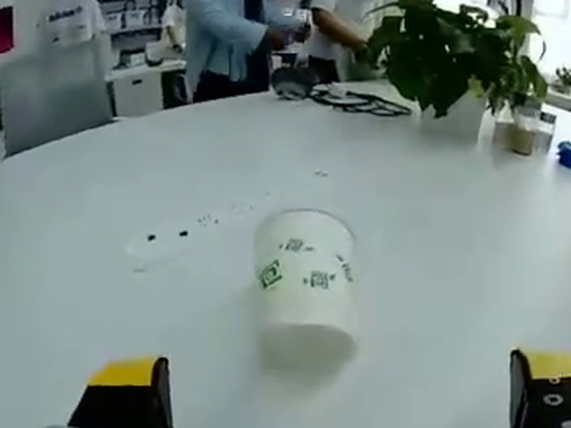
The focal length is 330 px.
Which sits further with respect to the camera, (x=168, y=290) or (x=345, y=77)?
(x=345, y=77)

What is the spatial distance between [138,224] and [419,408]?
30.8 cm

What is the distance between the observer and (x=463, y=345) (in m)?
0.187

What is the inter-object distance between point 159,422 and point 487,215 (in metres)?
0.378

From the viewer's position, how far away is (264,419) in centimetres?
15.6

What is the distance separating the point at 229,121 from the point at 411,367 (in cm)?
62.2

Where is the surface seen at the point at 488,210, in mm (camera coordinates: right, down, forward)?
(241, -2, 344)

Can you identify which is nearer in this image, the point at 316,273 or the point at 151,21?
the point at 316,273

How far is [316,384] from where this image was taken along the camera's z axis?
17.5 cm

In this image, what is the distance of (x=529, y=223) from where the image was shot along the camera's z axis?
12.33 inches

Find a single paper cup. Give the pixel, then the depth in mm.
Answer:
[306,278], 176 mm

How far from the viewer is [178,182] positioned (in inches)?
16.55

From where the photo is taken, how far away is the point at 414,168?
452 mm

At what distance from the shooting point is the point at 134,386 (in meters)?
0.082

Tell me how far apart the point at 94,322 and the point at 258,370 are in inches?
5.22

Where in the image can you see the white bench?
(32, 282)

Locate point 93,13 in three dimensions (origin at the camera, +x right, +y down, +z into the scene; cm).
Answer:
(-127.0, -121.2, 154.2)

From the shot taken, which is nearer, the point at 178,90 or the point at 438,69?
the point at 438,69

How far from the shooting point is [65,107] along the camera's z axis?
0.993 meters
